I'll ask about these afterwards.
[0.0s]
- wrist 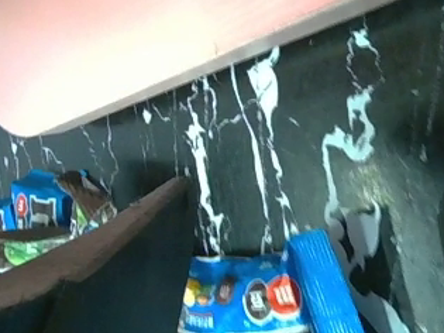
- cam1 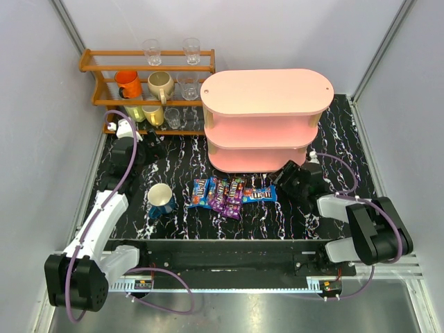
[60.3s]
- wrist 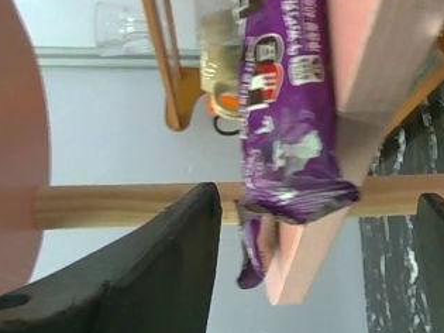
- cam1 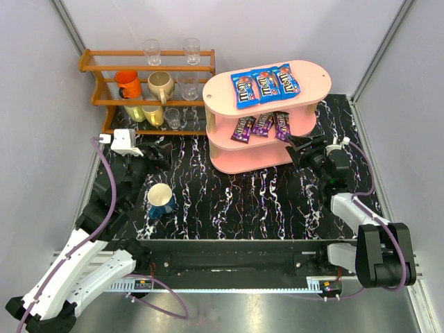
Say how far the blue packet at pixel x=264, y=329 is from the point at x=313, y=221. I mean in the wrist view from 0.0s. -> roughly 1.5 inches
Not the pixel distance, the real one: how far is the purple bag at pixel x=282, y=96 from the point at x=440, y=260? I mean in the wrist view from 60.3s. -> roughly 2.3 inches
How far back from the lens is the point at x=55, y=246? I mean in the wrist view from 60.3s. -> roughly 36.0 inches
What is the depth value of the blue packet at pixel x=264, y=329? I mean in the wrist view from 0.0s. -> roughly 7.1 inches
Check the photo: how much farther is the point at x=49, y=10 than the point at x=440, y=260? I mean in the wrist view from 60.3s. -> roughly 28.8 inches
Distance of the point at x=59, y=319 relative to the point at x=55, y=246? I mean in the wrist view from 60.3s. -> roughly 34.8 inches
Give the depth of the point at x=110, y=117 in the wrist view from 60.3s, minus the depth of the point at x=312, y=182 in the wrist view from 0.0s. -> 30.3 inches
